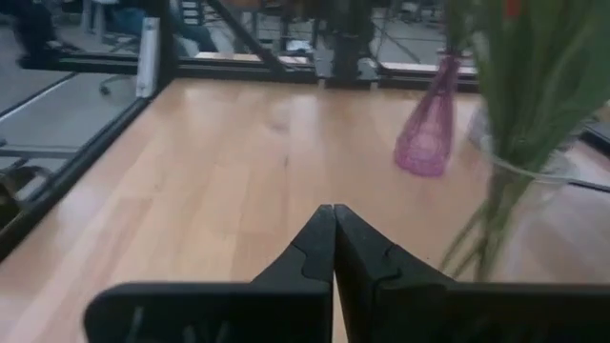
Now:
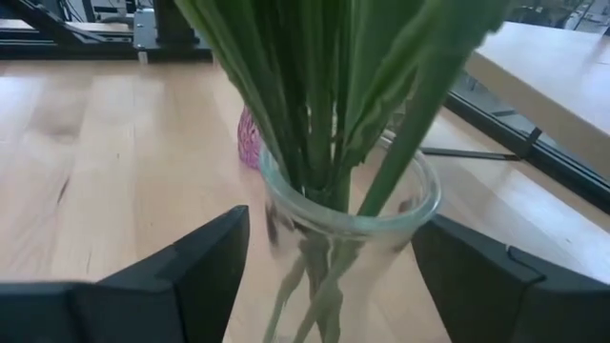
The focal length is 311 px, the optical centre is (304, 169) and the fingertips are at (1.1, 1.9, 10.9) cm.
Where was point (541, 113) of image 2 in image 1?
out of view
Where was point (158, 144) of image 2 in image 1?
[335, 143]
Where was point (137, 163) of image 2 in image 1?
[326, 153]
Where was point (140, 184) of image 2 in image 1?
[329, 166]
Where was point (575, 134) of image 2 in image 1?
out of view
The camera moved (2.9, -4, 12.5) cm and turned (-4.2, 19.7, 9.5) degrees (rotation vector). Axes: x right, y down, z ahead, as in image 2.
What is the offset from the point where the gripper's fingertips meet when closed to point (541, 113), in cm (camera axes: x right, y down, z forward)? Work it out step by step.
Same point in image 1: out of view, so can't triangulate
Depth by eye ≈ 12.3 cm
Right of the camera = (x - centre x) · depth / focal length = (541 - 304) · 12.3 / 311 = 9.4 cm
Down from the camera = (y - centre y) · depth / focal length = (113 - 169) · 12.3 / 311 = -2.2 cm
Offset = (right, down, depth) - fingertips = (9.4, -2.2, 12.3) - (1.1, 1.9, 10.9) = (8.3, -4.1, 1.4) cm
Between the fingers? no
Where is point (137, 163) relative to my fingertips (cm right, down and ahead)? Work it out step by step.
Same point in image 1: (326, 153)
Lens distortion: small
With the camera's turn undone = (326, 153) rotated by (4.2, -19.7, -9.5) degrees = (212, 134)
Disparity in x = 212 - 137 = 75 px
Pixels from centre = 212 - 304 = -92 px
Depth = (focal length · move right - pixels from centre · move ahead) / disparity = (311 · 2.9 - (-92) · 12.5) / 75 = (901.9 - (-1150)) / 75 = 2051.9 / 75 = 27.4 cm
Right of the camera = (x - centre x) · depth / focal length = (137 - 304) · 27.4 / 311 = -14.7 cm
Down from the camera = (y - centre y) · depth / focal length = (163 - 169) · 27.4 / 311 = -0.5 cm
Offset = (right, down, depth) - fingertips = (-14.7, -0.5, 27.4) - (1.1, 1.9, 10.9) = (-15.8, -2.4, 16.5) cm
Between the fingers? no
